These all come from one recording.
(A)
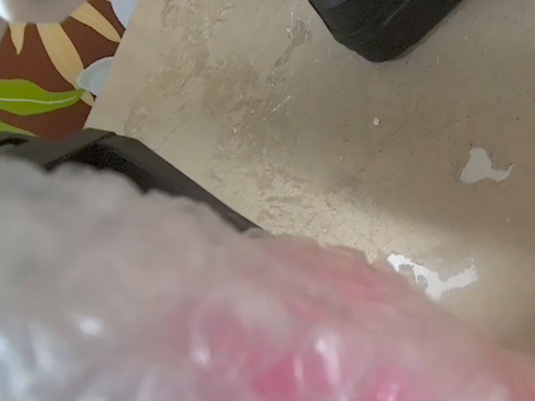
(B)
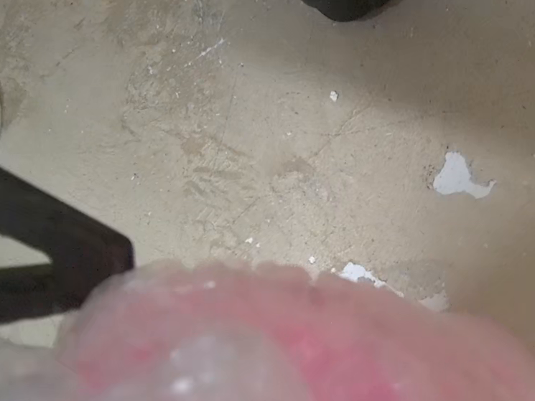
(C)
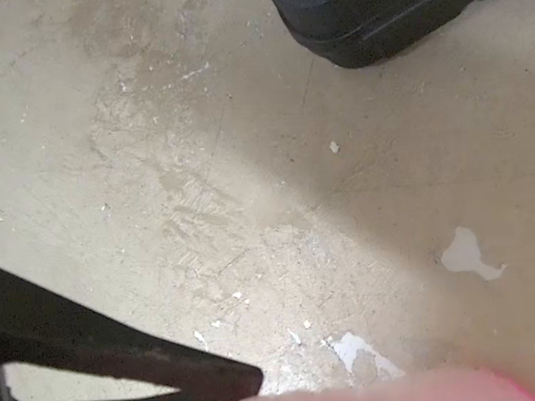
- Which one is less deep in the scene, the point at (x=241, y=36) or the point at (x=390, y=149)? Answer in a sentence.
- That would be the point at (x=390, y=149).
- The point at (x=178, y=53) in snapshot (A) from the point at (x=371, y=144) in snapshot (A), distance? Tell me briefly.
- About 32.0 centimeters apart.
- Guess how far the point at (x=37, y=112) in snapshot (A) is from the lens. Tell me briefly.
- Approximately 73.3 centimeters.
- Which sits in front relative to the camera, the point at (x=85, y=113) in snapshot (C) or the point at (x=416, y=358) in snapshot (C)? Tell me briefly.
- The point at (x=416, y=358) in snapshot (C), it seems.
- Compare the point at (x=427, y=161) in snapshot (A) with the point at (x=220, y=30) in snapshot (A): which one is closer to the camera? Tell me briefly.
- The point at (x=427, y=161) in snapshot (A), I think.
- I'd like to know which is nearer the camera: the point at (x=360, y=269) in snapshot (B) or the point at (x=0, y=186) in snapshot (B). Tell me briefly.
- Closer: the point at (x=0, y=186) in snapshot (B)
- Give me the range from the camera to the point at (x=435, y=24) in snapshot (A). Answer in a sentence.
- The depth is 31.3 centimeters.
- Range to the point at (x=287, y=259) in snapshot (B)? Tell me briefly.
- Roughly 28.0 centimeters.
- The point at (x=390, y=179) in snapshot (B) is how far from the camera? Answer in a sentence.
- The depth is 25.2 centimeters.
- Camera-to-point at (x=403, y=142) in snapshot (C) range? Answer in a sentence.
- It's about 24.2 centimeters away.
